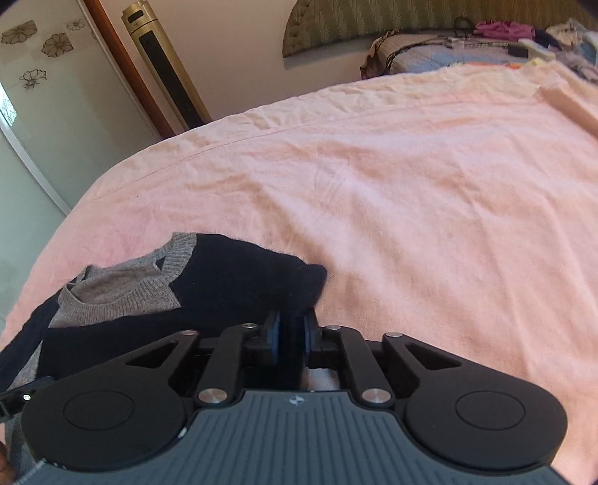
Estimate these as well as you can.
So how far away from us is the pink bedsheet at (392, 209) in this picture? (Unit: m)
~0.193 m

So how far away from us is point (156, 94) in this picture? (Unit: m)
~1.186 m

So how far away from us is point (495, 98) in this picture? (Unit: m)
~0.253 m

